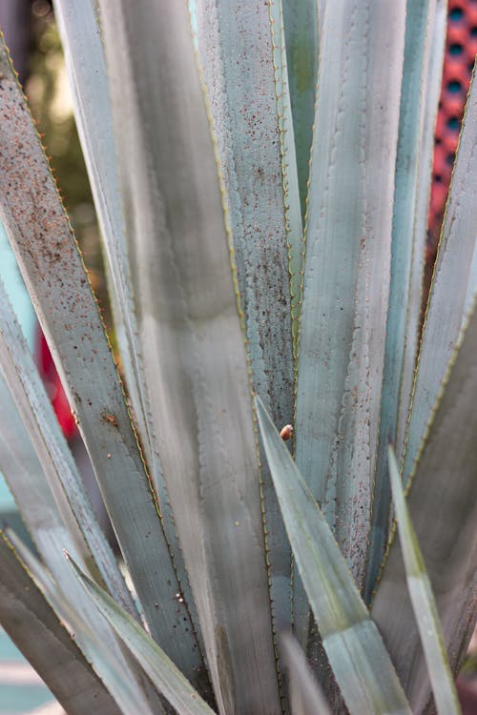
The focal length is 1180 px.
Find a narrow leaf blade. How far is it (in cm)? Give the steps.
Pixel: (346, 267)
Edges: (303, 643), (361, 5)
Span in the image = √((361 − 303)² + (643 − 5)²) = 641 px
Real span ≈ 58.0 cm
Depth = focal length × real span ÷ span in the image = 1180 × 58.0 ÷ 641 = 106.8 cm
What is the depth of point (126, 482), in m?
1.08
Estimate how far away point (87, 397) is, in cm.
107.9
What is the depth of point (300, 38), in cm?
118.9
